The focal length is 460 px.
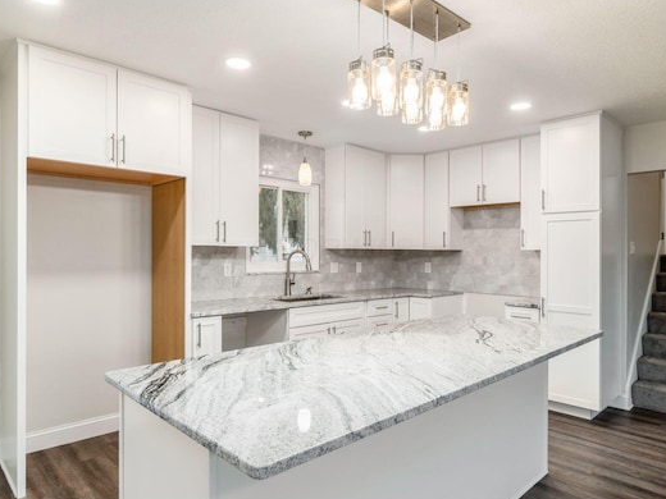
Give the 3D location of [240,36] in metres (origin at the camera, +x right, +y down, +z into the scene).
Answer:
(-0.47, -1.07, 2.30)

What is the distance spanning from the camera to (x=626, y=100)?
3.25 m

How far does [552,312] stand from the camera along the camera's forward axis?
3.82m

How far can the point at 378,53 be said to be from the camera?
1.67 metres

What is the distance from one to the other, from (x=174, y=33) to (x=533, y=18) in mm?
1718

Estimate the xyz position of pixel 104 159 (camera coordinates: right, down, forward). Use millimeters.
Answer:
(-1318, -521, 2642)

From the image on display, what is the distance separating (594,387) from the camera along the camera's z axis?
3.60 meters

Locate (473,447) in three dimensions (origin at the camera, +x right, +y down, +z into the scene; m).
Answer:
(0.63, 0.89, 2.07)

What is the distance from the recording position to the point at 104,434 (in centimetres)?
325

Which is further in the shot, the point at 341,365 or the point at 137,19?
the point at 137,19

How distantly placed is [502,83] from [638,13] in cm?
92

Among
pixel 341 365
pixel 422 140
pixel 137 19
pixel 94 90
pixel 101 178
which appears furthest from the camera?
pixel 422 140

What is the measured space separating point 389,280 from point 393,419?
14.2ft

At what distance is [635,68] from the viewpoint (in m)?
2.69

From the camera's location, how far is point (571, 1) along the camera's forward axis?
198 centimetres

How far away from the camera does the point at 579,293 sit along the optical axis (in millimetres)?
3660

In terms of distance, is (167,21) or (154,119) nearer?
(167,21)

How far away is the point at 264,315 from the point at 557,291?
2.44m

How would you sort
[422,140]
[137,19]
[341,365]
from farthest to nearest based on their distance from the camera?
[422,140], [137,19], [341,365]

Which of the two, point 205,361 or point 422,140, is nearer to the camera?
point 205,361

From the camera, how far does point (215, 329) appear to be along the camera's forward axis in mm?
3203

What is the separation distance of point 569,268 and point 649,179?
5.62 feet

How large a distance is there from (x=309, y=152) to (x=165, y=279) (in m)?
2.05
